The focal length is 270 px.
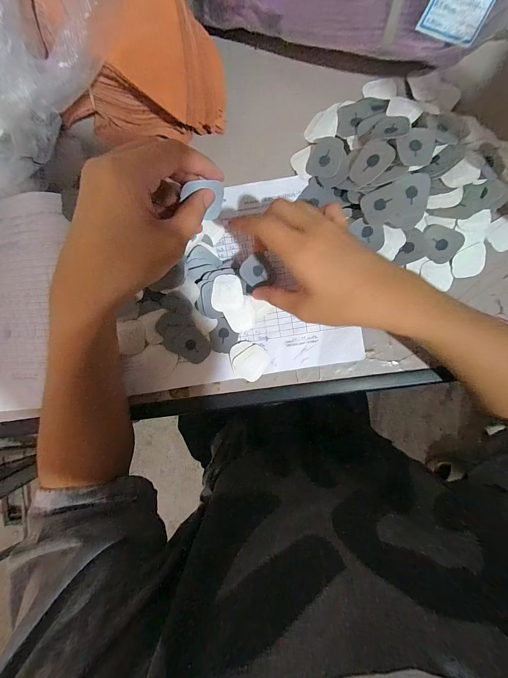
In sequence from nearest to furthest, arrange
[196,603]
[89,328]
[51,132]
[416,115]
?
1. [89,328]
2. [196,603]
3. [51,132]
4. [416,115]

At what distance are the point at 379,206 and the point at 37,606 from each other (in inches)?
17.18

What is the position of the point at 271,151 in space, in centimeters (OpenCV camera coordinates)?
(2.8, -29.1, 41.6)

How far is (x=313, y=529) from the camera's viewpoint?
0.845 feet

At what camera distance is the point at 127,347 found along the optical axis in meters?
0.293

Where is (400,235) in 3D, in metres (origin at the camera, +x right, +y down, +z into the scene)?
(0.151, -0.107, 0.276)

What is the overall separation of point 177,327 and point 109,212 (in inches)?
5.28

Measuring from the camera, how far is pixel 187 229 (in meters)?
0.210

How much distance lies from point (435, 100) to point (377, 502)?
0.439 m

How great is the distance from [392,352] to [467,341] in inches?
2.93

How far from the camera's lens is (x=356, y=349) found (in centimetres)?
28.9

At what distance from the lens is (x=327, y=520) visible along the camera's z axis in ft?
0.875

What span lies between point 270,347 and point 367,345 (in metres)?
0.111

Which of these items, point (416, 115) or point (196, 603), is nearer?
point (196, 603)

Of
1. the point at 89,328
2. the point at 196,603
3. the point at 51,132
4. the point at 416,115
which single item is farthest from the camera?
the point at 416,115

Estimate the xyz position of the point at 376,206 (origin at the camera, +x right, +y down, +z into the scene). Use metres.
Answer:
(0.122, -0.132, 0.266)

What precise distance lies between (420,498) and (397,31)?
1.466ft

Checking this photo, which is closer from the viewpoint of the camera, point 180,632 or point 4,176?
point 180,632

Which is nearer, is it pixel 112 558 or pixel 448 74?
pixel 112 558

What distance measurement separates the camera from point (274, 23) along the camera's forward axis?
24.8 centimetres

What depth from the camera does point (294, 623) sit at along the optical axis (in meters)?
0.187

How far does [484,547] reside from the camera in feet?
0.741

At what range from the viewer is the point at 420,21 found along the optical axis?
0.719 feet
